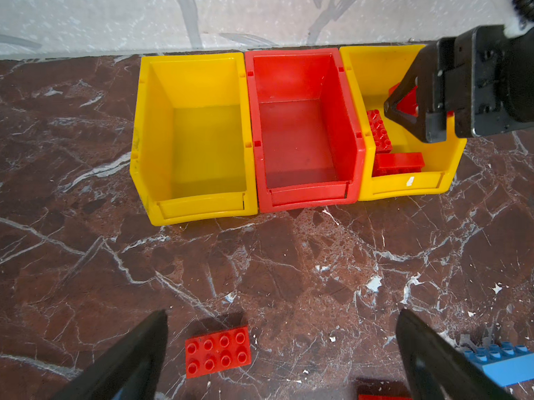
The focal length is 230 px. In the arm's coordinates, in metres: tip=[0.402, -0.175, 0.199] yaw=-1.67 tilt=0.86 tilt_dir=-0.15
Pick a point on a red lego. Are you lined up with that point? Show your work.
Red lego: pixel (219, 351)
Spot straight below the gripper: (269, 306)
Offset right in the image ≈ -0.050 m
Offset up in the image ≈ -0.038 m
Image right, in the arm's axes = (cos(yaw), sin(yaw)) = (cos(-1.67), sin(-1.67)) = (-0.099, -0.995)
Image up, in the arm's axes = (-sin(yaw), cos(yaw)) = (0.995, -0.099)
Move = offset right × image right + offset up × image up = -0.050 × (-0.099, -0.995) + (-0.038) × (0.995, -0.099) = (-0.033, 0.054) m
New position = tip + move = (0.402, -0.175) + (-0.033, 0.054) = (0.369, -0.121) m
Length of the move = √((-0.033)² + 0.054²) = 0.063 m
Lined up (within 0.02 m)? 0.063 ≥ 0.02, so no
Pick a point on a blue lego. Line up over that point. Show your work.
Blue lego: pixel (507, 363)
Spot straight below the gripper: (269, 306)
Offset right in the image ≈ 0.242 m
Offset up in the image ≈ -0.051 m
Image right, in the arm's axes = (cos(yaw), sin(yaw)) = (cos(-1.67), sin(-1.67)) = (-0.099, -0.995)
Image up, in the arm's axes = (-sin(yaw), cos(yaw)) = (0.995, -0.099)
Move = offset right × image right + offset up × image up = 0.242 × (-0.099, -0.995) + (-0.051) × (0.995, -0.099) = (-0.075, -0.236) m
New position = tip + move = (0.402, -0.175) + (-0.075, -0.236) = (0.327, -0.411) m
Length of the move = √((-0.075)² + (-0.236)²) = 0.248 m
Already lined up (within 0.02 m)? 0.248 ≥ 0.02, so no
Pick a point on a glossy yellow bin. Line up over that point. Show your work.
Glossy yellow bin: pixel (191, 152)
Spot straight below the gripper: (269, 306)
Offset right in the image ≈ -0.110 m
Offset up in the image ≈ 0.182 m
Image right, in the arm's axes = (cos(yaw), sin(yaw)) = (cos(-1.67), sin(-1.67)) = (-0.099, -0.995)
Image up, in the arm's axes = (-sin(yaw), cos(yaw)) = (0.995, -0.099)
Move = offset right × image right + offset up × image up = -0.110 × (-0.099, -0.995) + 0.182 × (0.995, -0.099) = (0.192, 0.091) m
New position = tip + move = (0.402, -0.175) + (0.192, 0.091) = (0.594, -0.084) m
Length of the move = √(0.192² + 0.091²) = 0.212 m
Already lined up (within 0.02 m)? 0.212 ≥ 0.02, so no
